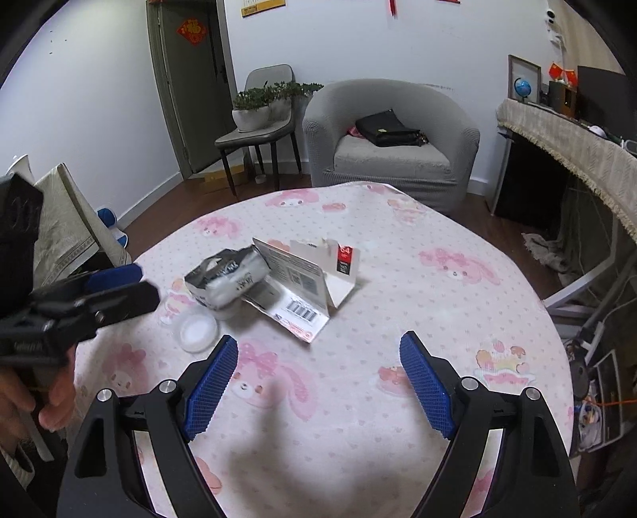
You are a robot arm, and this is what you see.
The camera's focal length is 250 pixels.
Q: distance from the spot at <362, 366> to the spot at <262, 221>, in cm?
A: 20.3
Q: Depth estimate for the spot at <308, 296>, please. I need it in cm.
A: 18.2
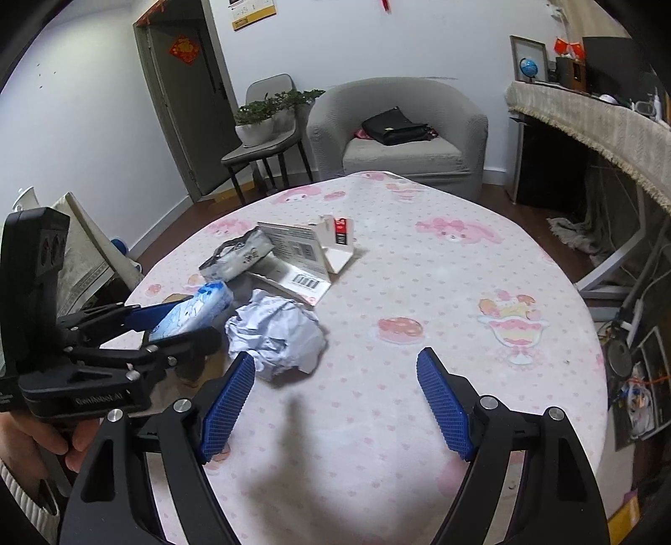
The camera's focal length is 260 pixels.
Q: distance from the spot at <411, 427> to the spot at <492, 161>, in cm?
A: 167.8
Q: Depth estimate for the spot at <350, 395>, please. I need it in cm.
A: 13.7
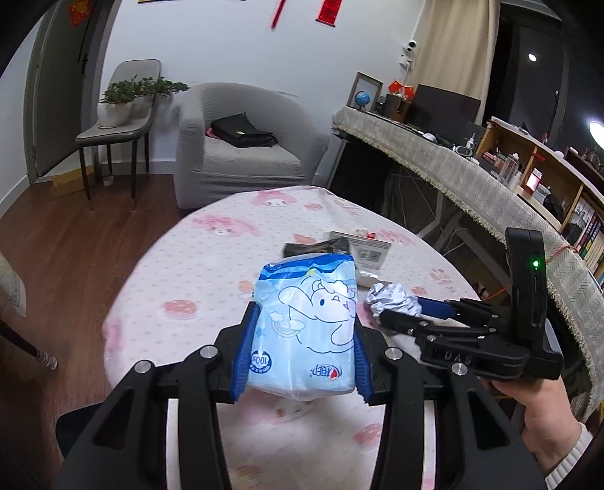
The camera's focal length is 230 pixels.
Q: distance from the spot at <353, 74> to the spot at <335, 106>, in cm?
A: 30.4
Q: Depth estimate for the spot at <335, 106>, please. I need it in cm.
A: 145.2
